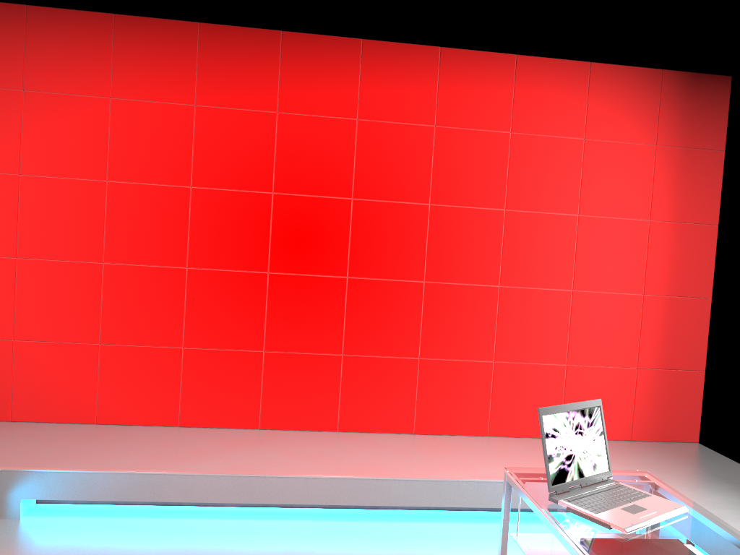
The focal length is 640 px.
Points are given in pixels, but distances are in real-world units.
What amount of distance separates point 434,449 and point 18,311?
2.66 m

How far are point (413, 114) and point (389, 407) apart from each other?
6.19 feet

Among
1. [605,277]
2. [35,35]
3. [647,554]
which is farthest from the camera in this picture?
[605,277]

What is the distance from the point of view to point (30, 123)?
12.6 ft

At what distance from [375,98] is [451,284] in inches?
50.3

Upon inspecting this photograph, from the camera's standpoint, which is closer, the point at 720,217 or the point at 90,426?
the point at 90,426

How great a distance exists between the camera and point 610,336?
4.30 metres

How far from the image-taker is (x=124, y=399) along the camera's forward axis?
13.0ft

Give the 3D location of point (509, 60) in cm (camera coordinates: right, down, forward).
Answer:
(90, -140, 412)

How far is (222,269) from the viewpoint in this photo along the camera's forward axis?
3997mm

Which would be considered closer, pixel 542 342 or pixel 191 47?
pixel 191 47

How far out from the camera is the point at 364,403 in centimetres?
414

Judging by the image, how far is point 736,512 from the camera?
3.20m

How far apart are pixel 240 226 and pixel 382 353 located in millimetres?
1212

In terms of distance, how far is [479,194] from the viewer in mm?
4148

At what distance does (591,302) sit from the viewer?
4276mm

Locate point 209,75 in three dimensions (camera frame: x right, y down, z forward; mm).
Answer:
(-980, -1237, 3925)

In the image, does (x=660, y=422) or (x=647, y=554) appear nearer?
(x=647, y=554)

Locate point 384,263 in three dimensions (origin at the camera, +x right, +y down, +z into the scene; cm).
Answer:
(9, -9, 411)

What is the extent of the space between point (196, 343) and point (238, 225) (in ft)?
2.57

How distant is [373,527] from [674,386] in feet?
7.79

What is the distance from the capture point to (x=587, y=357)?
14.1 feet

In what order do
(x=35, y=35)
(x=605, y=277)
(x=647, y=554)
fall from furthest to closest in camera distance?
(x=605, y=277), (x=35, y=35), (x=647, y=554)
